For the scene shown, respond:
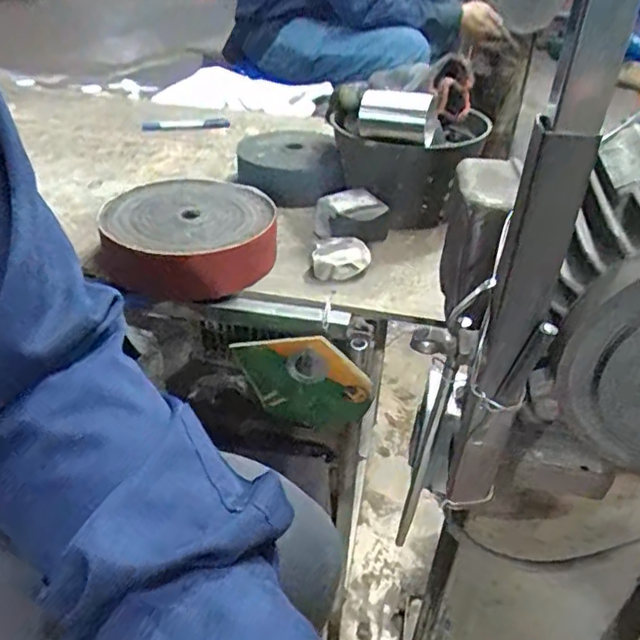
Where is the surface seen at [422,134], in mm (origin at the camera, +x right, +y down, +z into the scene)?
(101, -181, 571)

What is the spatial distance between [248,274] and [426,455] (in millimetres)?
231

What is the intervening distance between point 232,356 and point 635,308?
1.160 feet

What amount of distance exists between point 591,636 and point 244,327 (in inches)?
20.27

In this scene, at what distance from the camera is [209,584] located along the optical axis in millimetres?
248

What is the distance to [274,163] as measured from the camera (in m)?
0.703

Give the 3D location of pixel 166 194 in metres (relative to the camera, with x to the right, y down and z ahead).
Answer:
(-0.164, -0.134, 0.624)

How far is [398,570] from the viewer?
111.8cm

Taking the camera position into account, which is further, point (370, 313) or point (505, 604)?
point (505, 604)

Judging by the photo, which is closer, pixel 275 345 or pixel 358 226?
pixel 275 345

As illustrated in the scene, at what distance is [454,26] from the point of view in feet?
5.281

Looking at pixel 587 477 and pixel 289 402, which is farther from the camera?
pixel 289 402

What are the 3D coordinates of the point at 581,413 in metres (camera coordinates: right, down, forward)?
(0.156, 0.056, 0.348)

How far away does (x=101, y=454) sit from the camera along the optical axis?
26.9 centimetres

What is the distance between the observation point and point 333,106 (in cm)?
70.1

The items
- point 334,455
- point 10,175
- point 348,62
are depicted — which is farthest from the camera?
point 348,62

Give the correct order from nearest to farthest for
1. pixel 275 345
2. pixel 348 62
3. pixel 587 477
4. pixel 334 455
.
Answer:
pixel 587 477 < pixel 275 345 < pixel 334 455 < pixel 348 62

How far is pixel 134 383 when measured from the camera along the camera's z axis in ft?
1.005

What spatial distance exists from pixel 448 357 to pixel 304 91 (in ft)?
3.454

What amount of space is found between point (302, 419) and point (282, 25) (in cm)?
133.6

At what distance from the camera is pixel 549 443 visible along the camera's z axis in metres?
0.383

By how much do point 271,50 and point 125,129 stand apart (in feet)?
2.737

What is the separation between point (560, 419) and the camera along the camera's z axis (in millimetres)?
361
